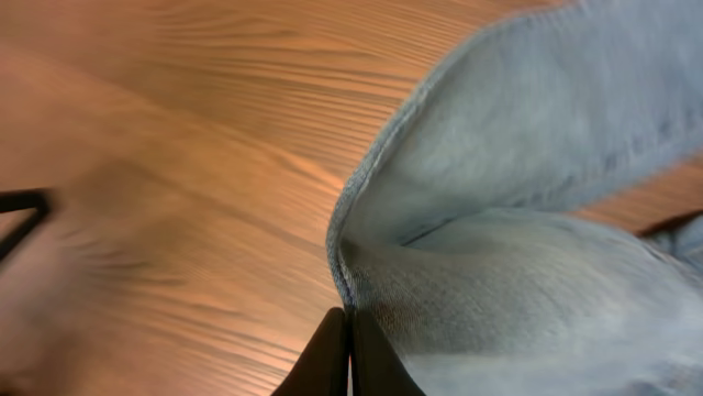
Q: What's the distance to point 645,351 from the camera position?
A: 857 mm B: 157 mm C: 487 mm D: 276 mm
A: D
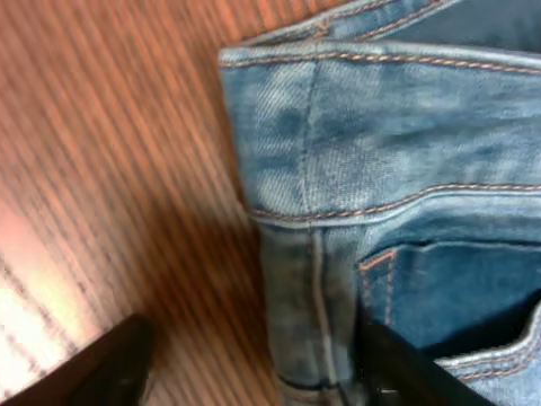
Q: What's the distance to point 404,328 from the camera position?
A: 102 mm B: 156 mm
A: A
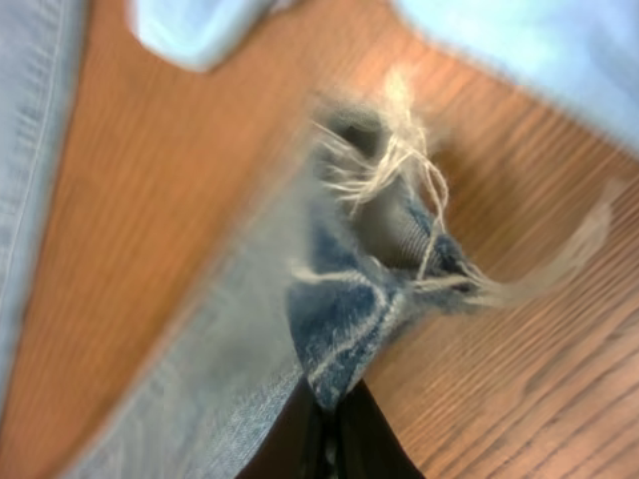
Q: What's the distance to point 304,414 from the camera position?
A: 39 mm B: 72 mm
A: B
